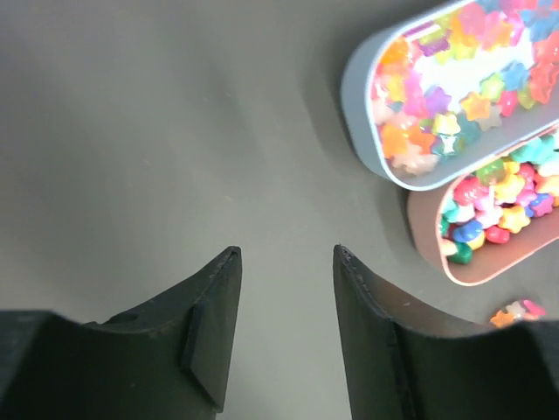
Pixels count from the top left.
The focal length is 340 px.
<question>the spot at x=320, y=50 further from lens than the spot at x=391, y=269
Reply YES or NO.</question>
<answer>NO.</answer>
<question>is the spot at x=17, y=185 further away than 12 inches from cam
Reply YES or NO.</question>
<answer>NO.</answer>
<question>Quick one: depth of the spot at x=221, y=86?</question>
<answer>It's roughly 8.2 inches from the lens.</answer>
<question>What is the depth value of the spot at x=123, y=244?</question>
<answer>8.8 inches.</answer>
